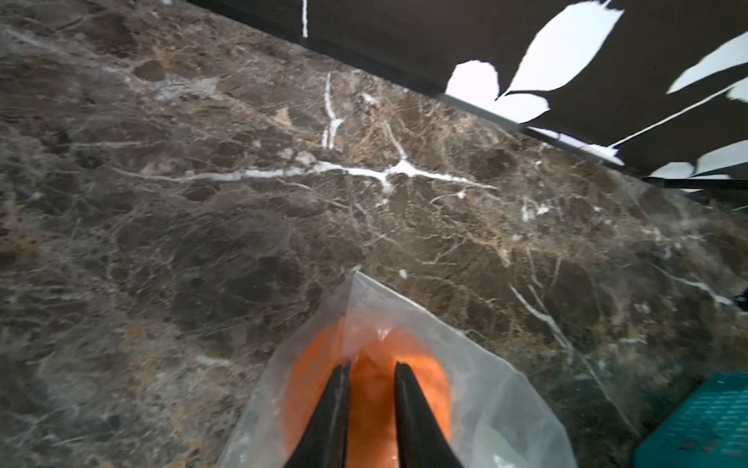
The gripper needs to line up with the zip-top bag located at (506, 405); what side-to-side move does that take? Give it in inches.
right: 4.0 inches
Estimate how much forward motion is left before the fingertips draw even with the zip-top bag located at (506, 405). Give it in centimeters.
5.4 centimeters
